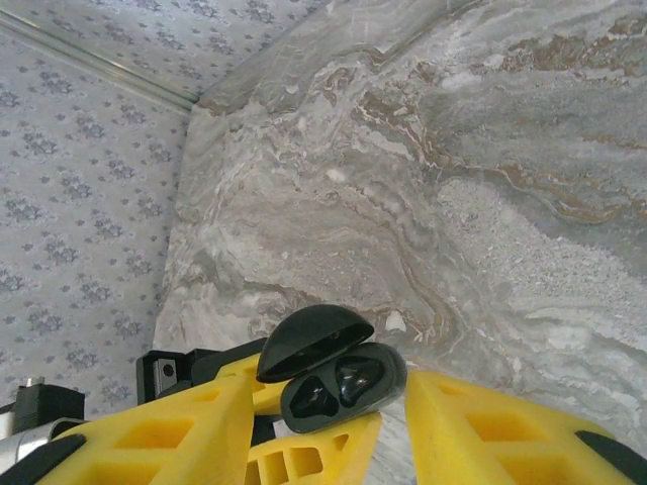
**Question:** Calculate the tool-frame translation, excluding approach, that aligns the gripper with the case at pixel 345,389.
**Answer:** Move 0.6 centimetres to the right and 3.4 centimetres down.

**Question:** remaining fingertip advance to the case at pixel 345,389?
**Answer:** 3.3 centimetres from the fingertips.

